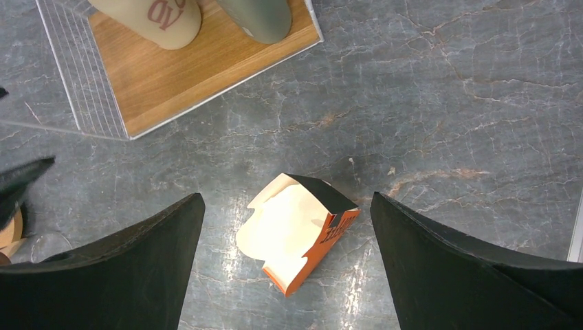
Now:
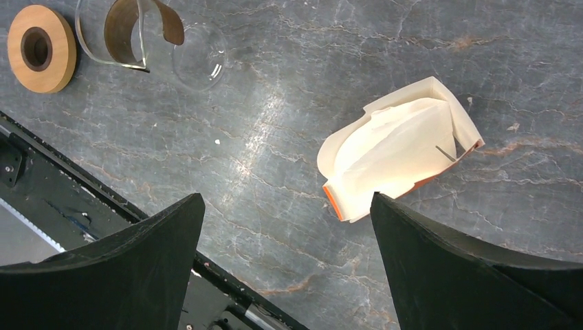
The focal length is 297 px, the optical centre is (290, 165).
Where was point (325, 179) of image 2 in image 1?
[263, 261]
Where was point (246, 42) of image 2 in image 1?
[165, 165]
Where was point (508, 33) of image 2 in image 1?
[357, 103]
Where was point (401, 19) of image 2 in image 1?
[277, 114]
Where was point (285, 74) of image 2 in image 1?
[203, 182]
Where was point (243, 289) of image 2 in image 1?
out of view
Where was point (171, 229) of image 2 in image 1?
on the gripper
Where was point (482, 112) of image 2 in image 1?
[364, 167]
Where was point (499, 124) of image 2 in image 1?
[380, 172]
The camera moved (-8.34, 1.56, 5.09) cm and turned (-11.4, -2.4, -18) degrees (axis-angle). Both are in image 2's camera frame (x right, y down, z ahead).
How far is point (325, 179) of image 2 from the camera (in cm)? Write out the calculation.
Same point in image 1: (263, 261)
Lens distortion: small
Without the rotation = (263, 261) rotated by (11.4, 2.4, 18) degrees = (258, 189)
Parallax in x = 258 - 325 = -67 px
Pixels from centre = 258 - 290 = -32 px
Depth = (focal length × move right - pixels from centre × move ahead) / parallax = (297 × (-8.34) - (-32) × 5.09) / (-67) = (-2476.98 - (-162.88)) / (-67) = -2314.1 / (-67) = 34.5 cm
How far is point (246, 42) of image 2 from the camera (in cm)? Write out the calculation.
Same point in image 1: (165, 165)
Lens distortion: small
Without the rotation = (165, 165) rotated by (11.4, 2.4, 18) degrees = (191, 69)
Parallax in x = 191 - 246 = -55 px
Pixels from centre = 191 - 290 = -99 px
Depth = (focal length × move right - pixels from centre × move ahead) / parallax = (297 × (-8.34) - (-99) × 5.09) / (-55) = (-2476.98 - (-503.91)) / (-55) = -1973.07 / (-55) = 35.9 cm
